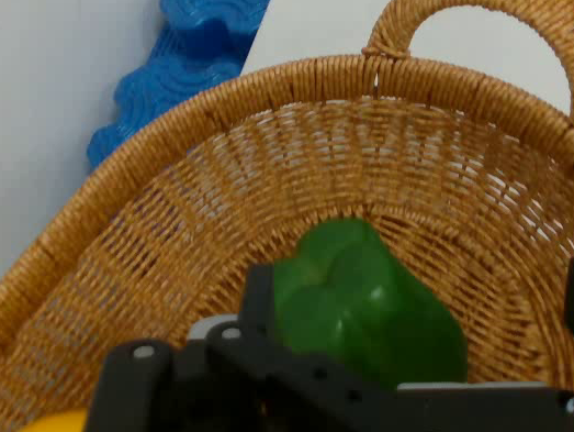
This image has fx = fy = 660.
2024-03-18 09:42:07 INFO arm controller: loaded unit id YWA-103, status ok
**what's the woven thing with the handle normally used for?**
holding or carrying things

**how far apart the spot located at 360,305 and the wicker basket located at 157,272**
136 mm.

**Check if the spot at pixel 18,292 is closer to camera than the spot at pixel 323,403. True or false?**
False.

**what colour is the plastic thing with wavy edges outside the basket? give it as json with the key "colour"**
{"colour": "blue"}

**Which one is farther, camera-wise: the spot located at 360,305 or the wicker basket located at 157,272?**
The wicker basket.

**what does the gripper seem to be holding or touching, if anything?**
it looks to be at or around the shiny green pepper, though it's hard to tell if it's gripping it.

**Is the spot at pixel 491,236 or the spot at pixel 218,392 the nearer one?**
The spot at pixel 218,392.

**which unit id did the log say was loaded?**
YWA-103

